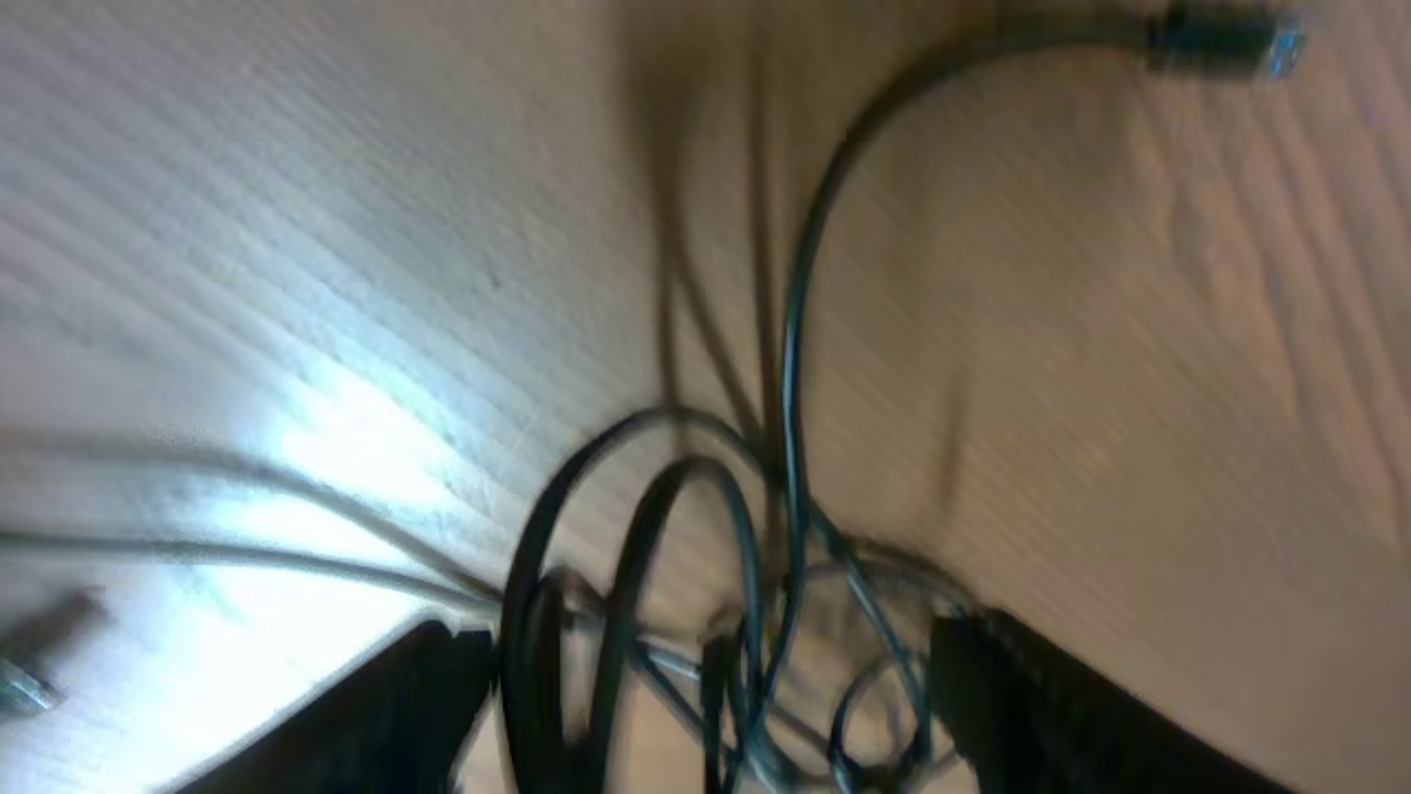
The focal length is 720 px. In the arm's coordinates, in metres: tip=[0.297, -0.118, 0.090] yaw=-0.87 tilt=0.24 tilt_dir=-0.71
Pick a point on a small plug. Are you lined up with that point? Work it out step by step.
Small plug: pixel (1226, 43)
Going straight down, the gripper lands at: (618, 374)
Gap right in the picture ≈ 0.156 m
Gap up in the picture ≈ 0.081 m
Picture right, in the arm's axes = (cos(yaw), sin(yaw)) = (cos(-0.87), sin(-0.87)) = (0.645, -0.764)
Picture up, in the arm's axes = (-sin(yaw), cos(yaw)) = (0.764, 0.645)
Move = gap right * picture right + gap up * picture up = 0.156 * (0.645, -0.764) + 0.081 * (0.764, 0.645) = (0.163, -0.067) m
Goal = tip + move = (0.297, -0.118) + (0.163, -0.067) = (0.460, -0.185) m
Length of the move = sqrt(0.163^2 + (-0.067)^2) = 0.176 m
Lined up (within 0.02 m)? 0.176 >= 0.02, so no
